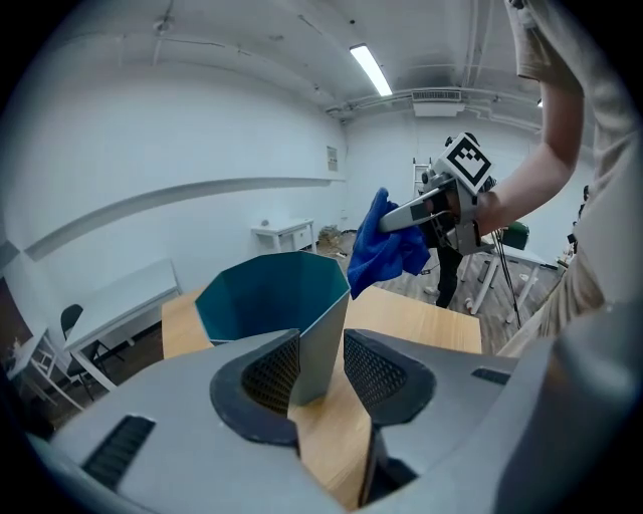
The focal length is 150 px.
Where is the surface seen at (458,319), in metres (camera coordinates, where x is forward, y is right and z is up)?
(0.429, 0.500, -0.235)

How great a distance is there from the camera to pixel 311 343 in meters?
0.151

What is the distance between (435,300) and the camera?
1.562 m

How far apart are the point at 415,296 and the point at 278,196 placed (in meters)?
2.560

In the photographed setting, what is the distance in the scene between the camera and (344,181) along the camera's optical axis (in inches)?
154.20

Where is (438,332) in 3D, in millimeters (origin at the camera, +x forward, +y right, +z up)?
(403, 383, -254)

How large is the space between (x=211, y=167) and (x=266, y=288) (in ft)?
6.749

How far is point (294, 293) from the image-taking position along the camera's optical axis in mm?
347

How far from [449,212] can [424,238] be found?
54mm

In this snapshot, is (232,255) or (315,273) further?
(232,255)

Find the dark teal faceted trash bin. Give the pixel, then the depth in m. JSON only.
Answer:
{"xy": [262, 291], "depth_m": 0.316}

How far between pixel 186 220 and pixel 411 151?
4.396 meters

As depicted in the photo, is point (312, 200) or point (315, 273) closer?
point (315, 273)

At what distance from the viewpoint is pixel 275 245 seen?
77.67 inches

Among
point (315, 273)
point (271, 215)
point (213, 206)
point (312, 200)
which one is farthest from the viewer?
point (312, 200)

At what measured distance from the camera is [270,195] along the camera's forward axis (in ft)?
7.631

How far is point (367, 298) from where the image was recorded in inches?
23.86

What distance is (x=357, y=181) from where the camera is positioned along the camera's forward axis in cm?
379.9
